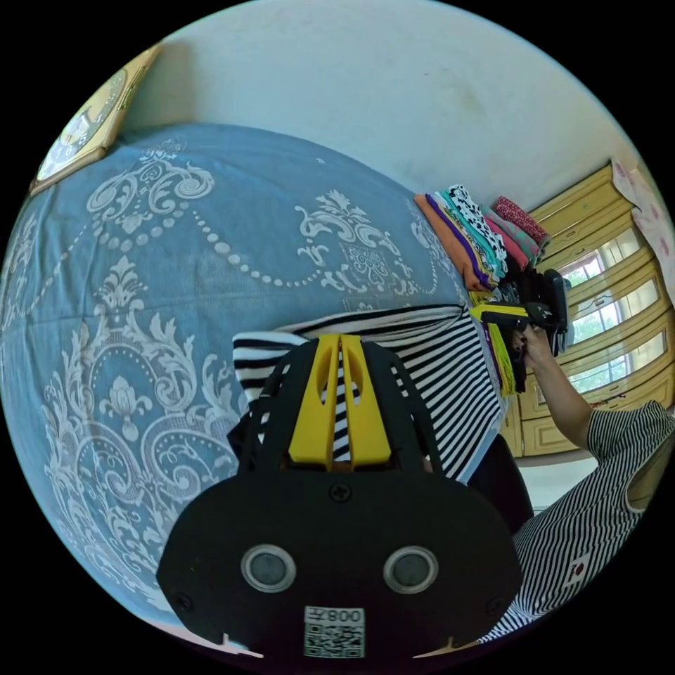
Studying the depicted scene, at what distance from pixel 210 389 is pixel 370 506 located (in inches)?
12.32

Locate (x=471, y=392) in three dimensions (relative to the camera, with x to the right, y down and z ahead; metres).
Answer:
(0.521, 0.195, 0.665)

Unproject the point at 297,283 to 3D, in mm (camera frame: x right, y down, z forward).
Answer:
(-92, -130, 414)

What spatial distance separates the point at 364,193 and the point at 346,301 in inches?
23.62

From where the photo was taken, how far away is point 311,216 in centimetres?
49.9

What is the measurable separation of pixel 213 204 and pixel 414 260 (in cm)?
72.8

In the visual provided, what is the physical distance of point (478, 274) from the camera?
0.906m

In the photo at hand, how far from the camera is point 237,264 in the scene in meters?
0.352

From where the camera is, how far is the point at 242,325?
0.329m

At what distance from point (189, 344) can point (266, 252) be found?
9.89 inches

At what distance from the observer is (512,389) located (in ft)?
2.788

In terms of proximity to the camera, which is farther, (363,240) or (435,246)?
(435,246)

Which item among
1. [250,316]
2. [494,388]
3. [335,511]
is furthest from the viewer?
[494,388]

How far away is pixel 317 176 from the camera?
0.579m

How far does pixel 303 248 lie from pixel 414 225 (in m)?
0.747

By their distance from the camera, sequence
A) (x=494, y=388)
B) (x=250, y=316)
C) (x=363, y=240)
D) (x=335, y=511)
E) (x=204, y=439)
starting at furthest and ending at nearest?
(x=494, y=388) → (x=363, y=240) → (x=250, y=316) → (x=204, y=439) → (x=335, y=511)

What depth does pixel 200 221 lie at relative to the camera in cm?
32.5

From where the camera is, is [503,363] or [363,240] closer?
[363,240]

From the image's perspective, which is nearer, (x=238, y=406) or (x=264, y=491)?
(x=264, y=491)

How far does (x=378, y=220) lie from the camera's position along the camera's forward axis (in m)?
0.691

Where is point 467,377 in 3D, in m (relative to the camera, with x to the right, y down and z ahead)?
(0.506, 0.136, 0.676)

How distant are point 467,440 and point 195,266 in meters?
0.895

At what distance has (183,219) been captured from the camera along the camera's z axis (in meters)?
0.303
